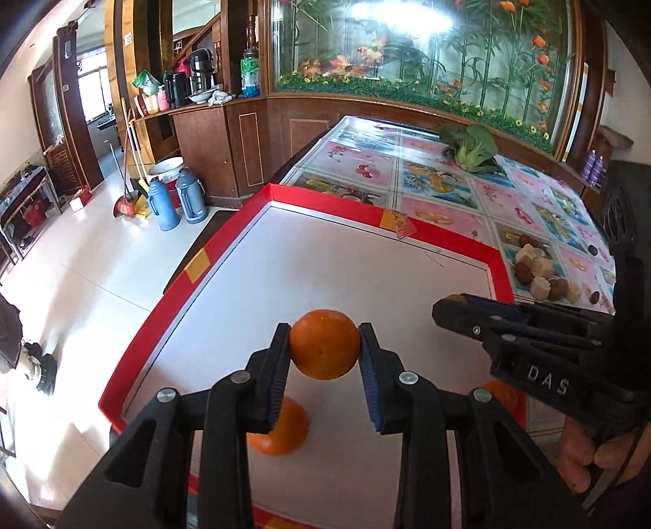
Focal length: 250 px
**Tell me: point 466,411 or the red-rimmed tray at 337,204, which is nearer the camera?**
Point 466,411 is closest.

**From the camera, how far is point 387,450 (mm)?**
I'd say 113 mm.

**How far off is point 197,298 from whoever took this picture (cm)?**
The camera is 17.5 cm from point 197,298.

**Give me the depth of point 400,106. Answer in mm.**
It's about 988 mm away.

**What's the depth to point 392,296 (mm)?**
192 mm.

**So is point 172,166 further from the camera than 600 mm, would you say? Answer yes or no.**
yes

